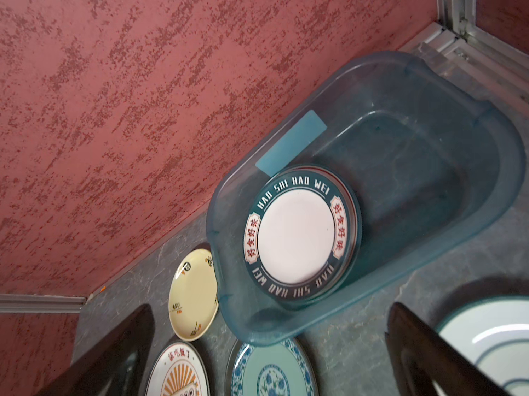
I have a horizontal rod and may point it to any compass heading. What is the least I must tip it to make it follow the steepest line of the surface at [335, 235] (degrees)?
19°.
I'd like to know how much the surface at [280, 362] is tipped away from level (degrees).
2°.
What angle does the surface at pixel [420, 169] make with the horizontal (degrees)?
1°.
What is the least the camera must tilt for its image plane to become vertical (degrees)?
48°.
